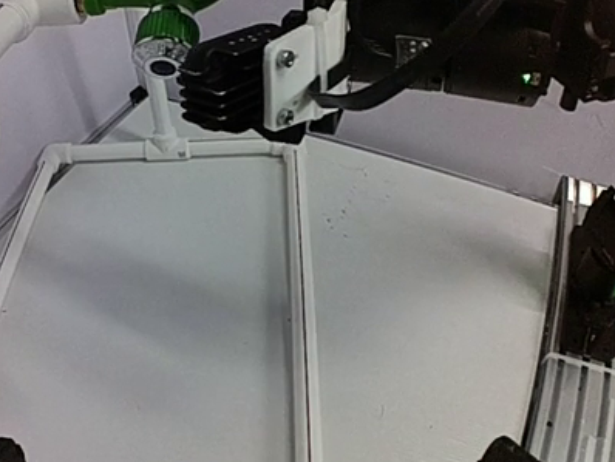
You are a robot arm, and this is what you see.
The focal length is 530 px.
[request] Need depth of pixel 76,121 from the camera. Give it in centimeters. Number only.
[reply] 79.3
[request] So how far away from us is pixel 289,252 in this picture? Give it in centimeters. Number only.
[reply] 64.3
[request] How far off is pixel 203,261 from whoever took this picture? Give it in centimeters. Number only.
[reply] 63.1
